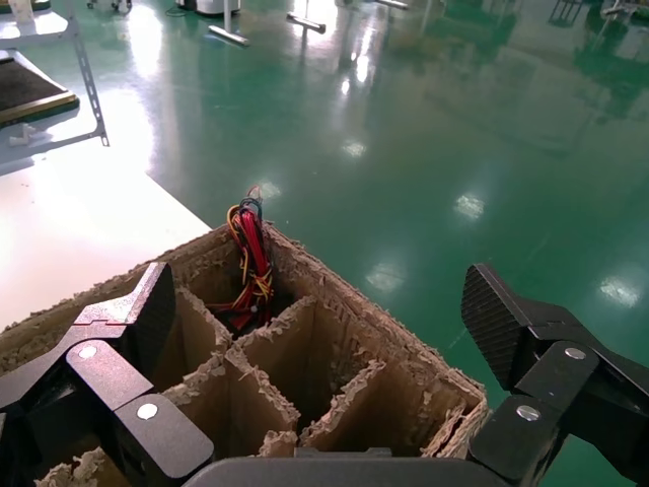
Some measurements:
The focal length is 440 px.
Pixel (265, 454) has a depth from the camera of 11.1 inches.
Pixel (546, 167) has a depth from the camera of 97.0 inches.
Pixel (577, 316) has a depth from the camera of 65.5 inches.
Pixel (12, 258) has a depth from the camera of 28.3 inches.
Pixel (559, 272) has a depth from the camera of 72.1 inches.
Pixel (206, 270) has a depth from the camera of 15.8 inches.
